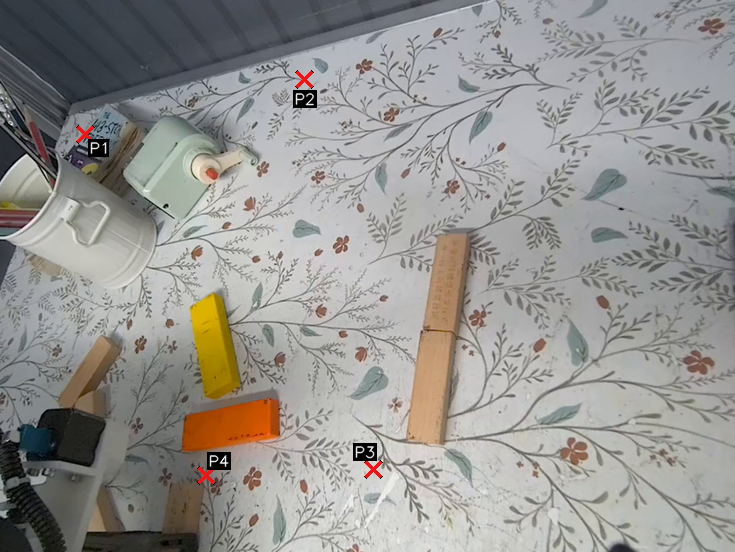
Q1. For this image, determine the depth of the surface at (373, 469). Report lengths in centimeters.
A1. The estimated depth of the surface at (373, 469) from the camera is 32.1 centimeters.

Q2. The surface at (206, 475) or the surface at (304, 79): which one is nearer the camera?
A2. Between the surface at (206, 475) and the surface at (304, 79), the one closer to the camera is the surface at (206, 475).

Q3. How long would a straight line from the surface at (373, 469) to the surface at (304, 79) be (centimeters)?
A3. As the crow flies, the surface at (373, 469) to the surface at (304, 79) is 40.0 centimeters.

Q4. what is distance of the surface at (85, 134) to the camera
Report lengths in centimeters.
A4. From the viewpoint of this photo, the surface at (85, 134) is 62.3 centimeters away.

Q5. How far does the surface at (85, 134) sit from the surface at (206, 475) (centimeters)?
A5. Taking depth into account, the surface at (206, 475) and the surface at (85, 134) are 47.6 centimeters apart.

